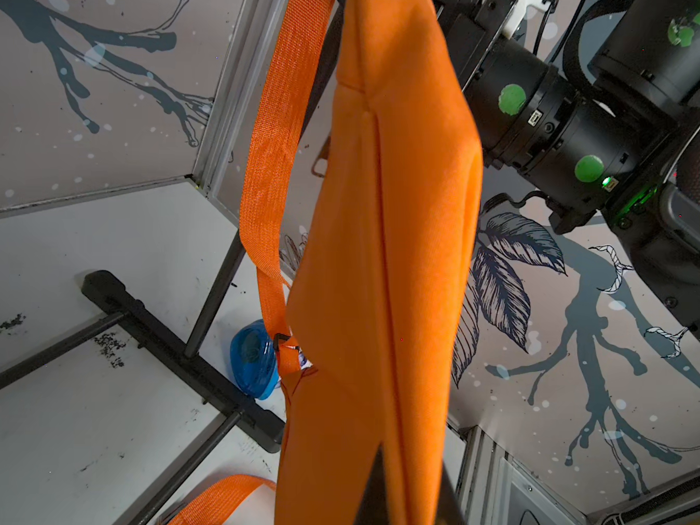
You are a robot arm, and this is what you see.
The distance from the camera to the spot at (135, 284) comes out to 0.54 metres.
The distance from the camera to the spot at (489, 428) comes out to 0.65 metres.
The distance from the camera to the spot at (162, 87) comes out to 0.60 metres.
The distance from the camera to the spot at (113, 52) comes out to 0.52 metres.
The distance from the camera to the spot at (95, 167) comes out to 0.61 metres.
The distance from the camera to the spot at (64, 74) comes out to 0.50 metres.
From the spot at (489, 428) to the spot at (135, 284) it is 0.64 metres.
